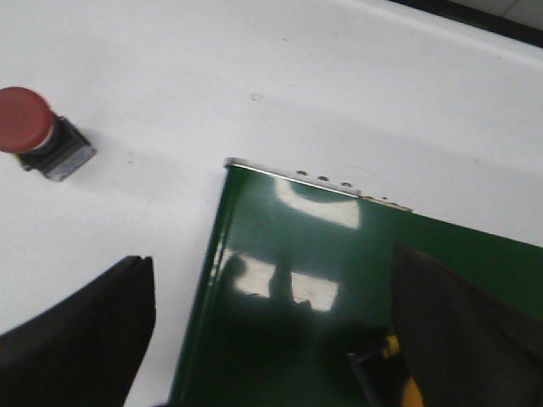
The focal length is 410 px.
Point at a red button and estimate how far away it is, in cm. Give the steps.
Pixel: (25, 114)
Edges: (26, 89), (26, 151)
Span in pixels = 151 - 89 = 62 px
Real span ~ 3.5 cm
Distance = focal length * real span / span in pixels = 410 * 3.5 / 62 = 23.1 cm
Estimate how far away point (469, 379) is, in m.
0.078
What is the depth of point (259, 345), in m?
0.228
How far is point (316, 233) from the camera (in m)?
0.243
